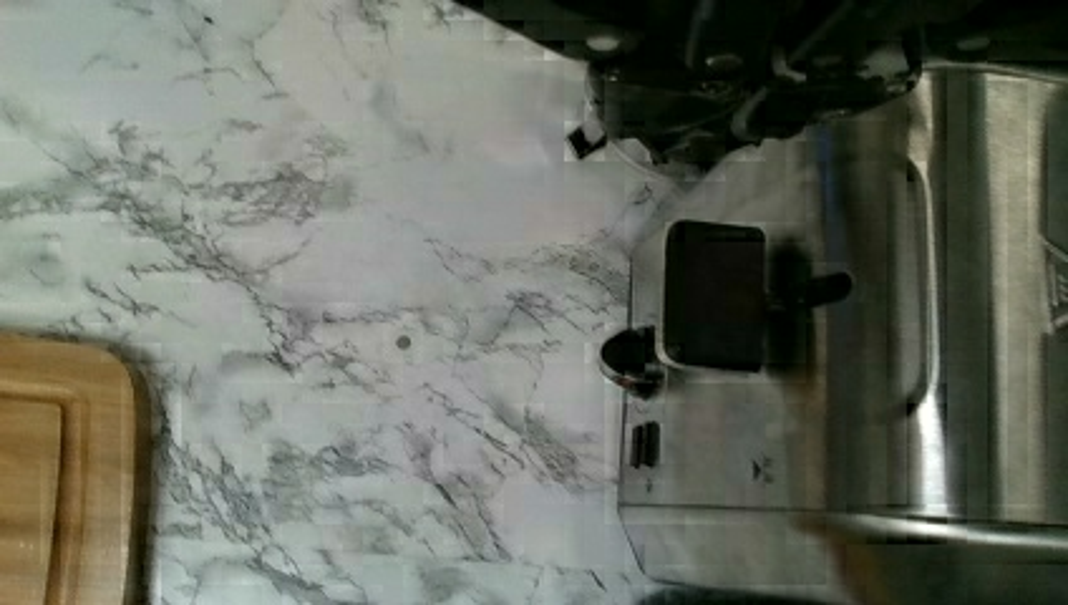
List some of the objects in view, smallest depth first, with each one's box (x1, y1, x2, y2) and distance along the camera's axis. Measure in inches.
1. silver toaster oven: [602, 68, 1068, 605]; 7.4 in
2. wooden cutting board: [0, 335, 149, 605]; 11.2 in

